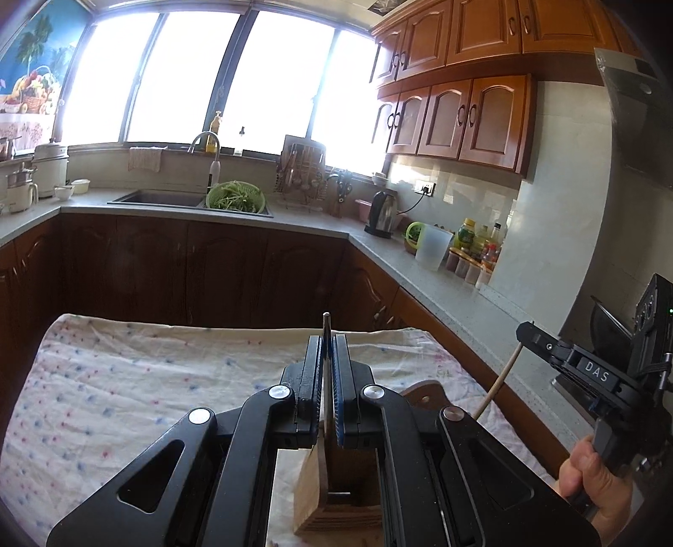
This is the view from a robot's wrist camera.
* **estimated depth of the chopstick at (494,388):** 0.181 m.
* **3D distance between the kettle at (383,213) and the surface at (184,370):** 1.166 m.
* **lens-to-cloth-covered table at (126,379) distance:** 0.267 m.
* **the green colander at (236,198) distance from lens:** 1.222 m.
* **the kettle at (383,213) camera range:** 1.269 m.
* **nearer of the dark wooden board at (429,391) and the kitchen counter at (442,286):** The dark wooden board.
* **est. distance the kitchen counter at (442,286) to the surface at (226,421):** 0.842 m.
* **the surface at (184,370) distance from viewpoint:** 0.325 m.
